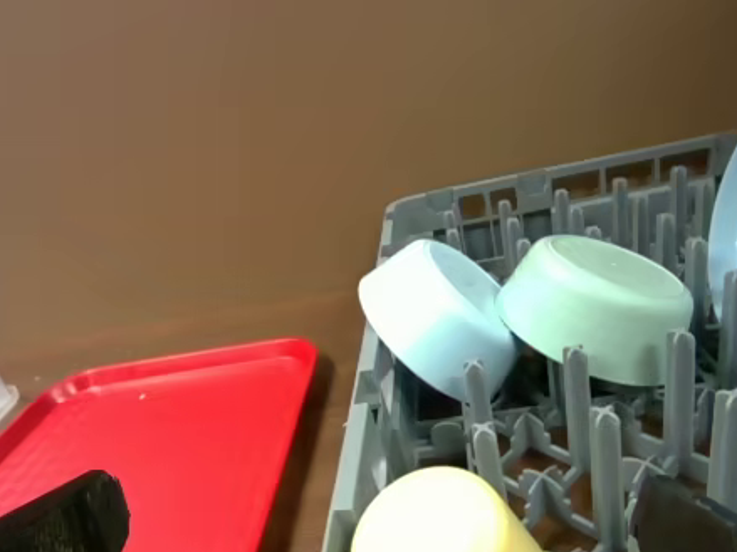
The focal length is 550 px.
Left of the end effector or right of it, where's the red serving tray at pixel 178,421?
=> left
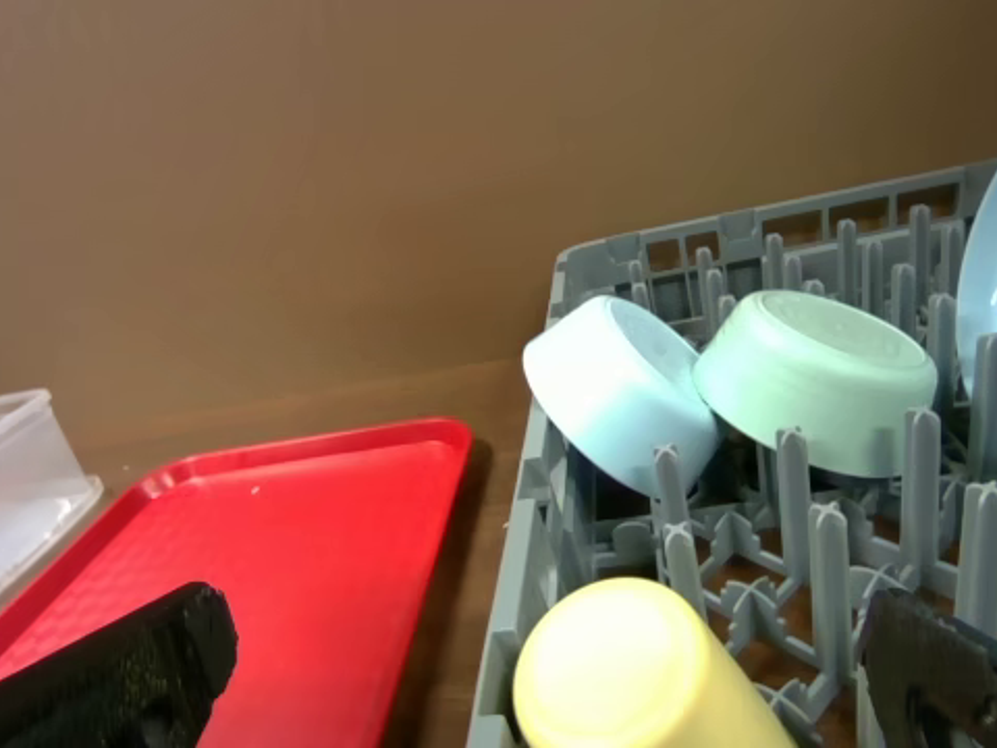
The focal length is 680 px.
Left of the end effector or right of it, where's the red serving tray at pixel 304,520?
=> left
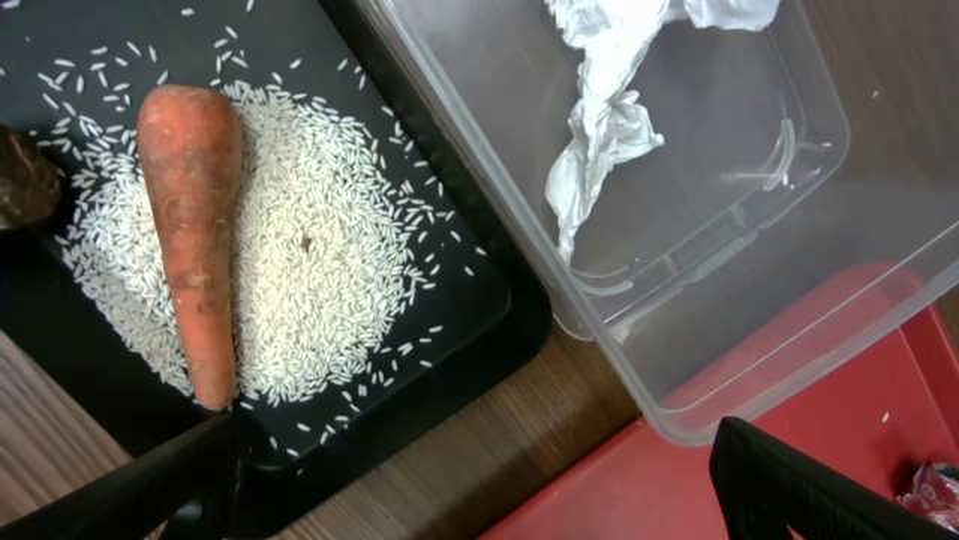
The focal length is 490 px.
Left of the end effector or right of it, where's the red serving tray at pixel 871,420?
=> right
